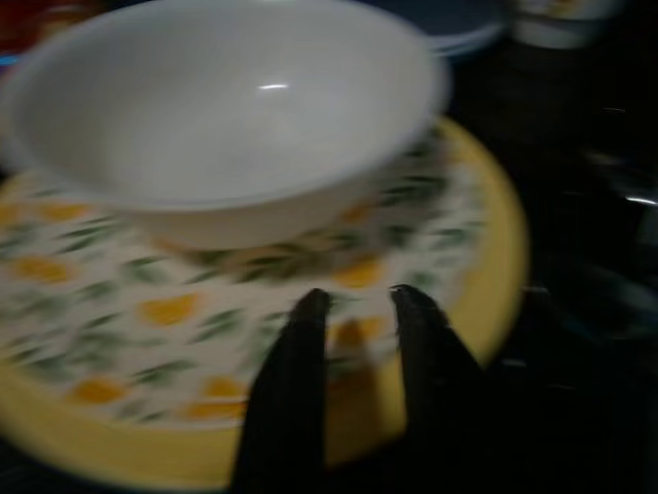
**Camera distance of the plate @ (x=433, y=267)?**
15.2cm from the camera.

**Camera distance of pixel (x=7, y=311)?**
13.8cm from the camera.

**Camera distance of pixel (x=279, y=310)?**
14.4cm from the camera.

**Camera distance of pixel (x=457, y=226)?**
16.5cm from the camera.

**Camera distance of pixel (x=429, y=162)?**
19.3cm from the camera.

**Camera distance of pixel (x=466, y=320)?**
13.6cm from the camera.

